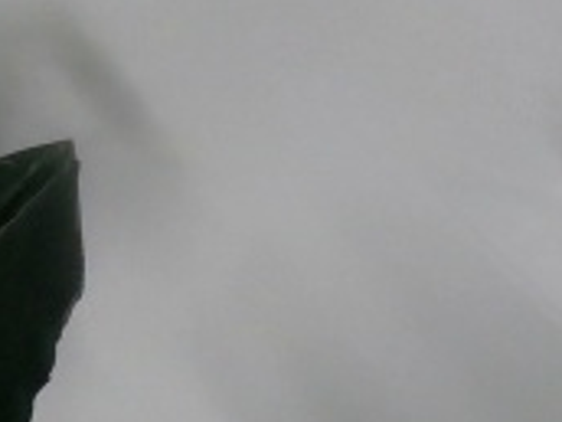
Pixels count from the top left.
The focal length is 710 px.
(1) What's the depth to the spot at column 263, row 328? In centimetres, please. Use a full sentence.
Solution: In this image, the depth of the spot at column 263, row 328 is roughly 27.2 centimetres.
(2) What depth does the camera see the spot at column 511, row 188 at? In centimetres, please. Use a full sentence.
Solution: The estimated depth of the spot at column 511, row 188 from the camera is 30.2 centimetres.
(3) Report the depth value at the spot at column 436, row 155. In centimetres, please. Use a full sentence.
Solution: The spot at column 436, row 155 appears at a camera distance of 32.0 centimetres.
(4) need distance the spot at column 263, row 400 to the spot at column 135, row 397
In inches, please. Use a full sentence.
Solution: From the spot at column 263, row 400 to the spot at column 135, row 397 it is 1.8 inches.
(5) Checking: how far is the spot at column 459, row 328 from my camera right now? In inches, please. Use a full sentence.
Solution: The spot at column 459, row 328 appears at a camera distance of 10.3 inches.
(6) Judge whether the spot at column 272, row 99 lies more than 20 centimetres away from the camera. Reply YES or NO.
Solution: YES
